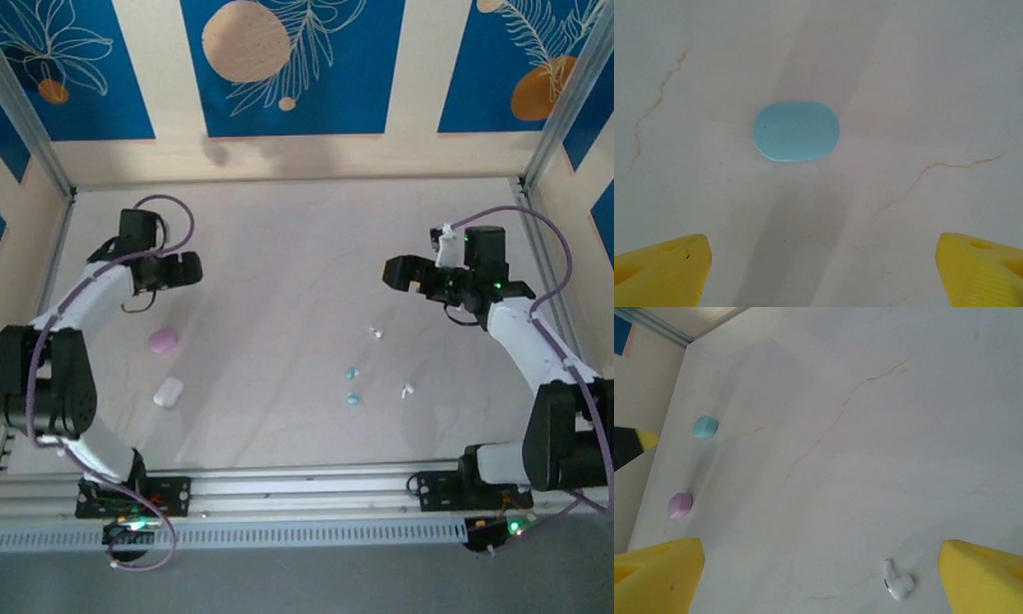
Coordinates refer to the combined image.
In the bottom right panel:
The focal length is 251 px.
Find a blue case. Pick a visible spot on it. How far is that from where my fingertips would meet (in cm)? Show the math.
Where the fingertips would meet: pixel (820, 550), depth ≈ 9.4 cm
Blue case: pixel (705, 427), depth ≈ 48.7 cm
Forward = object depth − fingertip depth = 48.7 − 9.4 = 39.3 cm
Right of the fingertips ≈ -21.9 cm
Down from the fingertips ≈ -9.8 cm
Distance = √(forward² + right² + down²) = √(39.3² + (-21.9)² + (-9.8)²) = 46.0 cm
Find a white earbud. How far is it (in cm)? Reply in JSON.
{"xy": [897, 581], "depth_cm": 21.7}
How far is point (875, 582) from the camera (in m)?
0.233
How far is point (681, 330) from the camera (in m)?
0.752
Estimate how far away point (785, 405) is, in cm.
38.2
